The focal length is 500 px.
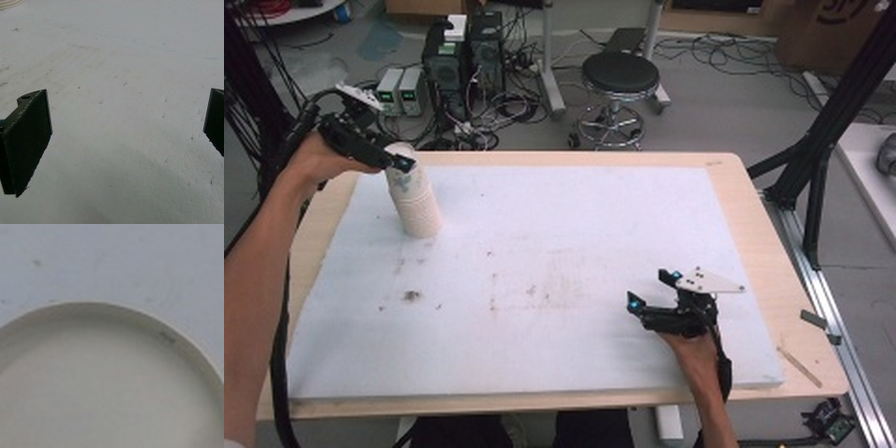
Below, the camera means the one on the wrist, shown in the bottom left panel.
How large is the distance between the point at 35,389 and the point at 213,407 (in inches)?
1.13

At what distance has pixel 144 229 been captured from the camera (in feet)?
1.134

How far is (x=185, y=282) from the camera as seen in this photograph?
0.331 metres

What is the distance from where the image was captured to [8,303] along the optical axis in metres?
0.305

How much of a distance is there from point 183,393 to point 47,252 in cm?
25.7

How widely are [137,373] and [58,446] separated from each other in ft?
0.059

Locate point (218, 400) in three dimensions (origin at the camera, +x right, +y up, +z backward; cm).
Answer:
(1.7, -1.1, -8.3)

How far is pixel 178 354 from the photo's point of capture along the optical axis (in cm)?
8.6

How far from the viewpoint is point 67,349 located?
3.30 inches

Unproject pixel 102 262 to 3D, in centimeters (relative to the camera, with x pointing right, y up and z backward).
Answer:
(-0.7, 4.6, -32.9)

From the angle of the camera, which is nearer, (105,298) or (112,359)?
(112,359)

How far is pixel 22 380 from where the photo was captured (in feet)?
0.266

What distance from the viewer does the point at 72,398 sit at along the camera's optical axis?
8.1 centimetres

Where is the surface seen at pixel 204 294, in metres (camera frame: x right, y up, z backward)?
(0.056, 0.025, -0.328)

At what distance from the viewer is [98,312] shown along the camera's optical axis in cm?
8.5

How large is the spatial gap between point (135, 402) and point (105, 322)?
0.015 m

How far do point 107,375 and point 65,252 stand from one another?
0.254m

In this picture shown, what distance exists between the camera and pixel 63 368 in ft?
0.271
